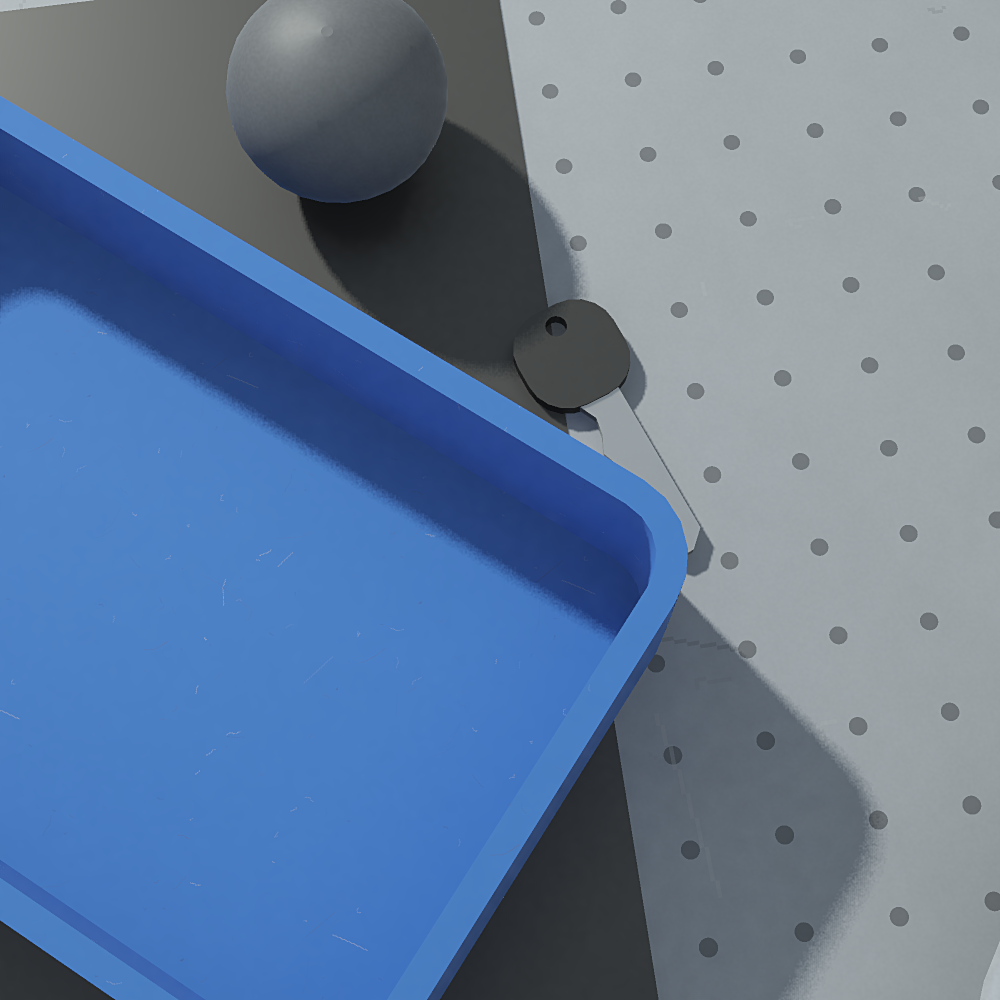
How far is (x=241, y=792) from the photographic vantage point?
30.3cm

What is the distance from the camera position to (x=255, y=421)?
1.058 ft

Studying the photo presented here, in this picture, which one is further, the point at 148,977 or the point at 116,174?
the point at 116,174

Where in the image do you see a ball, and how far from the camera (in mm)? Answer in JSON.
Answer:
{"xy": [337, 95], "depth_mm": 304}

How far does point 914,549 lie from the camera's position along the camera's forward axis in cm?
31.9

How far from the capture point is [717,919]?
0.984ft

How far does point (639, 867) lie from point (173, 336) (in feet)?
0.41

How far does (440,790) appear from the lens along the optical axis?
303 millimetres

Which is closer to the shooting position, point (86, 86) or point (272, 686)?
point (272, 686)

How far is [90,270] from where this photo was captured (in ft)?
1.09

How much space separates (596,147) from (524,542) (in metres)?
0.08

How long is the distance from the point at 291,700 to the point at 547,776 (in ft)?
0.19

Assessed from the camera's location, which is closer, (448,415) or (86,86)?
(448,415)

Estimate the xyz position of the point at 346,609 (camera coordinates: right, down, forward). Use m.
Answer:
(-0.027, 0.019, 0.312)

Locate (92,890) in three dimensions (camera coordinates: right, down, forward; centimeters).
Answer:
(-6.8, 6.5, 29.8)

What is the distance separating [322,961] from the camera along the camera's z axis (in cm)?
29.5

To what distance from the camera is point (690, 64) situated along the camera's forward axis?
1.140ft
